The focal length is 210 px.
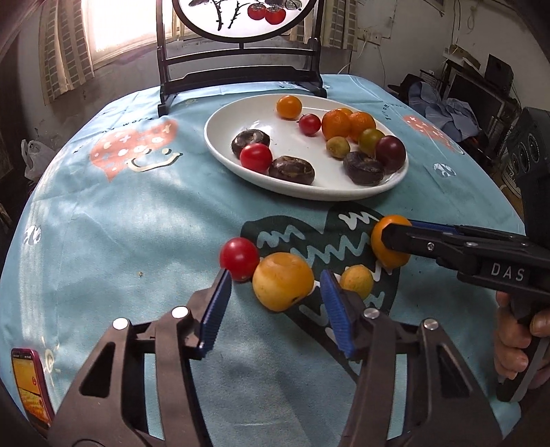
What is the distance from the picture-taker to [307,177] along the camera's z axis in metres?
0.184

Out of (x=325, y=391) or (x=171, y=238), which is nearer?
(x=325, y=391)

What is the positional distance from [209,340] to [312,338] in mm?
80

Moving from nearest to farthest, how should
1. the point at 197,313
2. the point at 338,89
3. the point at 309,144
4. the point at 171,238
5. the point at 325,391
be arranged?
the point at 197,313 → the point at 325,391 → the point at 171,238 → the point at 309,144 → the point at 338,89

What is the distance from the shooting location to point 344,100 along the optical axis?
40.9cm

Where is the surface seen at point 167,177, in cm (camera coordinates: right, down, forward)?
(-11.9, -4.4, 20.8)

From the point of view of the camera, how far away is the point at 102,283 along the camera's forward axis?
128 mm

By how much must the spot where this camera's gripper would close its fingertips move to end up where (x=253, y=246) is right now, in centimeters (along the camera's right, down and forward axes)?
(-1.5, -1.5, 1.6)

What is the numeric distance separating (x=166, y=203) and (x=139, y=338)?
0.152 metres

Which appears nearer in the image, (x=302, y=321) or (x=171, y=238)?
(x=302, y=321)

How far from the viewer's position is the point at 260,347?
11.8cm

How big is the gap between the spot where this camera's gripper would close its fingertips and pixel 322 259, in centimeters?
5.0

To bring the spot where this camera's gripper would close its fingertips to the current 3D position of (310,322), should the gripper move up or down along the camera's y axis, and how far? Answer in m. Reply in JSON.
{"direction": "down", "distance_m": 0.037}

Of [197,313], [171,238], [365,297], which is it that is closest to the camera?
[197,313]

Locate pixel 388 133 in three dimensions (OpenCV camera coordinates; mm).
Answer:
(167, -124, 260)

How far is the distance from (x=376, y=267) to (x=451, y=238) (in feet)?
0.267

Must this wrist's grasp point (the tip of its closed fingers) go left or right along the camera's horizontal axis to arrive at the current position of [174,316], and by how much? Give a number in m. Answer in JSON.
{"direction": "left", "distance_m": 0.039}

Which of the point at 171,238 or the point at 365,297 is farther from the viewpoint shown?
the point at 171,238

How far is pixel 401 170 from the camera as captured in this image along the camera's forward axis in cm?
19.7

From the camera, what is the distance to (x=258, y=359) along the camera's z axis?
0.112m

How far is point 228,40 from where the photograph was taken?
0.321m

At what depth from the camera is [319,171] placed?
22.4 centimetres

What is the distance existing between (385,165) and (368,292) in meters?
0.147

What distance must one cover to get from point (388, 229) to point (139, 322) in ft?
0.632

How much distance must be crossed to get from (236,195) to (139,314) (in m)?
0.136

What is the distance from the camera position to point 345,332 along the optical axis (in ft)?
0.226

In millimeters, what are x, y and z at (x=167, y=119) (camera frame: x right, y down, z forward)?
(-183, -168, 297)
